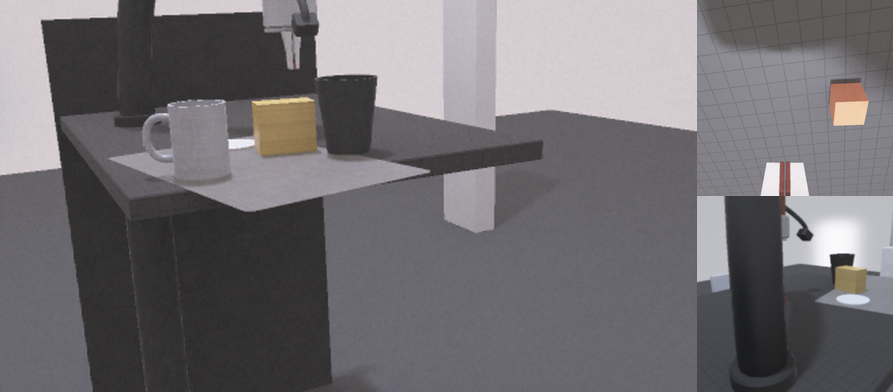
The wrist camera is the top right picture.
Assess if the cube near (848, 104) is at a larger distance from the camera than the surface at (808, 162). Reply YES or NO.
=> NO.
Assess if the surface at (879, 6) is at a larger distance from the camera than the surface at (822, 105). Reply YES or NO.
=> NO.
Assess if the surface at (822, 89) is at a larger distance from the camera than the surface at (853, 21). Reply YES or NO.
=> YES.
